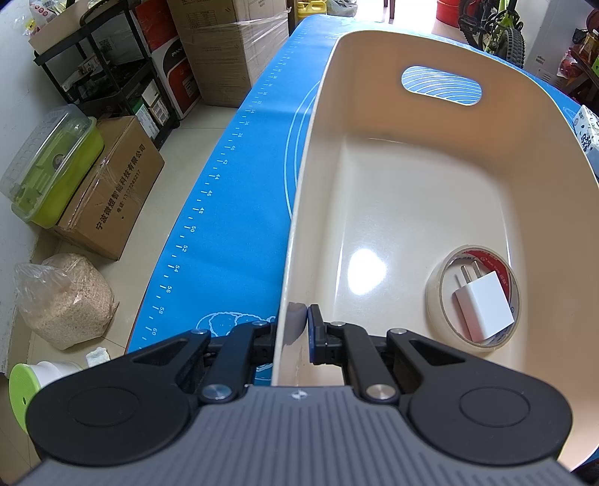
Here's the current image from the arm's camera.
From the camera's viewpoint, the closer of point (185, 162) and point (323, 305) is point (323, 305).
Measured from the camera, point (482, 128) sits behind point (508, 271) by 3.7cm.
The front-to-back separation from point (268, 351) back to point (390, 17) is 123.1cm.
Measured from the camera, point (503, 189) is 23.3cm away.
